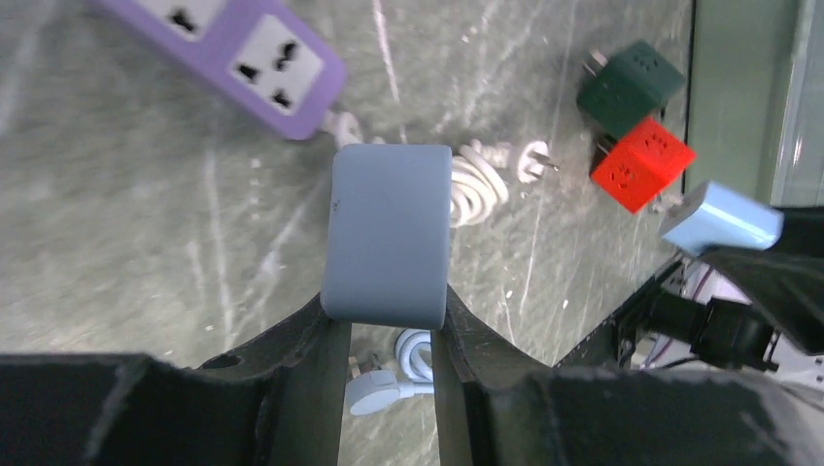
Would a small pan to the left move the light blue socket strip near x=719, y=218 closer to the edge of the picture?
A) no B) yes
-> B) yes
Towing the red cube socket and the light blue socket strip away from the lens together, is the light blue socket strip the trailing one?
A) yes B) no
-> A) yes
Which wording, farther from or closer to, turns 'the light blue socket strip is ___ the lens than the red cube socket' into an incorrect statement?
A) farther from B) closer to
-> A) farther from
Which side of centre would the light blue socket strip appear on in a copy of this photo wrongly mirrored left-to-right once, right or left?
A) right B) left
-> B) left
